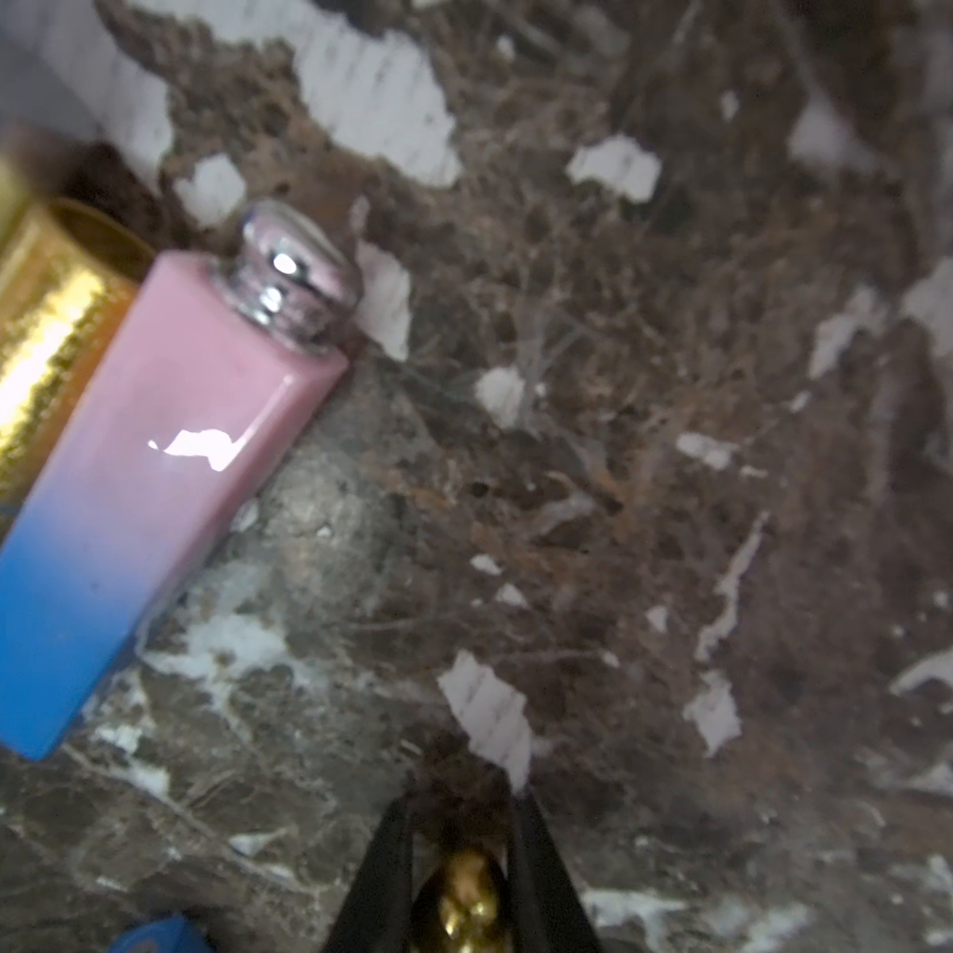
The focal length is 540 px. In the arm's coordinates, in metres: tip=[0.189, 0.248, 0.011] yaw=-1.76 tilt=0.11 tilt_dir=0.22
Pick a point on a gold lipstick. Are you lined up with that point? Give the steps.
Gold lipstick: at (464, 900)
Going straight down, the gripper lands at: (462, 768)
Offset right in the picture: about 0.002 m
Offset up in the picture: about -0.008 m
Picture right, in the arm's axes = (cos(yaw), sin(yaw)) = (cos(-1.76), sin(-1.76)) = (-0.188, -0.982)
Picture up, in the arm's axes = (-sin(yaw), cos(yaw)) = (0.982, -0.188)
Move = offset right * picture right + offset up * picture up = 0.002 * (-0.188, -0.982) + (-0.008) * (0.982, -0.188) = (-0.008, 0.000) m
New position = tip + move = (0.189, 0.248) + (-0.008, 0.000) = (0.181, 0.248) m
Length of the move = sqrt((-0.008)^2 + 0.000^2) = 0.008 m
Lined up (within 0.02 m)? 0.008 < 0.02, so yes
